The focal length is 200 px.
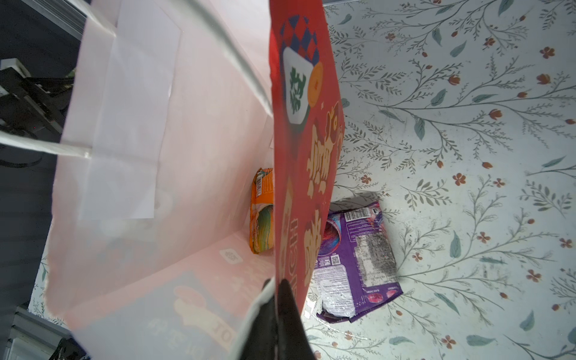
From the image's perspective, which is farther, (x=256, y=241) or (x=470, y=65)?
(x=470, y=65)

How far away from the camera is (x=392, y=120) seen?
1.120 feet

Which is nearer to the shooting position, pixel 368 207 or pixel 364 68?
pixel 368 207

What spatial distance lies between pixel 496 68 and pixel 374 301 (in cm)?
37.4

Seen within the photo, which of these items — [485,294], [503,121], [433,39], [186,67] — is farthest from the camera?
[433,39]

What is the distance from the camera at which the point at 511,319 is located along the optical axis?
0.261 meters

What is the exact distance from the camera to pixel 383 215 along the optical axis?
1.058 feet

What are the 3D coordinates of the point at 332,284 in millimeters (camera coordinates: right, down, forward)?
(76, 142, 286)

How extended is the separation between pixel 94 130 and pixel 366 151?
0.345m

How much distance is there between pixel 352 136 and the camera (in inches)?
14.02

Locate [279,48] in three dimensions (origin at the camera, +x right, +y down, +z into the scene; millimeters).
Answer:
(0, -43, 73)

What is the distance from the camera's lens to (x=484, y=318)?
0.882 ft

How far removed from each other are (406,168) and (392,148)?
0.037 m

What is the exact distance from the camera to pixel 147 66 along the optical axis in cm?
13.7

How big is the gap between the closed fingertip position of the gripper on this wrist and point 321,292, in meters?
0.231

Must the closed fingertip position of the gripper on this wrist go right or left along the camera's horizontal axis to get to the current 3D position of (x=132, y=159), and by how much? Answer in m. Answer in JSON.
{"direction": "left", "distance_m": 0.105}

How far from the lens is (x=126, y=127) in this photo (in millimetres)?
137

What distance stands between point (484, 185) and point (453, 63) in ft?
0.615

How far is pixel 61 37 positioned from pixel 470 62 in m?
0.961

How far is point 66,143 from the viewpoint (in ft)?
0.372

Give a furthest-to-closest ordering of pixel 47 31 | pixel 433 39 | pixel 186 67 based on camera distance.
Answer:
1. pixel 47 31
2. pixel 433 39
3. pixel 186 67

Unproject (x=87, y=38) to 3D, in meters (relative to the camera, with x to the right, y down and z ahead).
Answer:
(-0.106, -0.071, 0.111)

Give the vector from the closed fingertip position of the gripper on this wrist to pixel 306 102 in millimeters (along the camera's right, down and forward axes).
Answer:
(12, -83, 1)

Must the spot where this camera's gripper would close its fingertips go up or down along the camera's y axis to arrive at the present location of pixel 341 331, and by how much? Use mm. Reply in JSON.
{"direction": "down", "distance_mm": 173}

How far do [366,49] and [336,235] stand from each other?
32.0 centimetres

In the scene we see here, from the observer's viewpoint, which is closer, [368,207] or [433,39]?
[368,207]

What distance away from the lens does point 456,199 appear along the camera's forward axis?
29.9 cm
